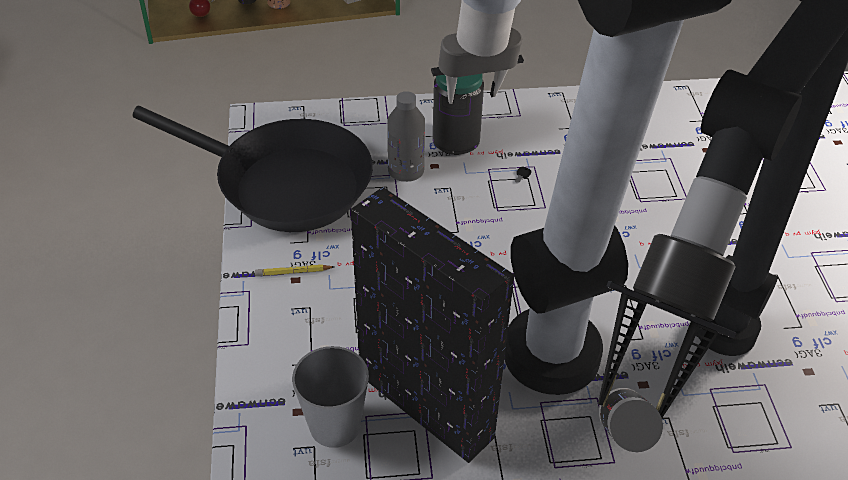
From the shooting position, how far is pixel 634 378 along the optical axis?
131.0cm

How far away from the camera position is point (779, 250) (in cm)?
147.8

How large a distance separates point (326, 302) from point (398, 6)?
2.125 m

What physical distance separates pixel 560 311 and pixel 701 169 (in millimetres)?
357

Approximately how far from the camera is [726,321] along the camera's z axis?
1.315 m

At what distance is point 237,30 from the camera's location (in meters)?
3.264

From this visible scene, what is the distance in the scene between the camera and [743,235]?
120.3cm

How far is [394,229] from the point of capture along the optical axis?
1061mm

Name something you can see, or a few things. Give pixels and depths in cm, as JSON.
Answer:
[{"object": "pan", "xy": [284, 170], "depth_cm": 158.0}, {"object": "cup", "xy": [331, 387], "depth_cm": 124.8}]

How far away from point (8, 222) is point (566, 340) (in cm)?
191.2

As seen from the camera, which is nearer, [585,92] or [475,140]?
[585,92]

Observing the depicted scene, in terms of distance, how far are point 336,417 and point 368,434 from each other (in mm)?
93

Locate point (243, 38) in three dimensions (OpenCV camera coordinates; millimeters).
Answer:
(-596, -665, 3248)

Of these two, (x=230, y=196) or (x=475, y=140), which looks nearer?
(x=230, y=196)

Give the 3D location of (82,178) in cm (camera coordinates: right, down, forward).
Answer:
(-96.1, -17.3, 276.6)

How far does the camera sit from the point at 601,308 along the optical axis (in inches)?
54.87

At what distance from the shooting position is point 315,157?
160.3 centimetres

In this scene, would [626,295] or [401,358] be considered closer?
[626,295]
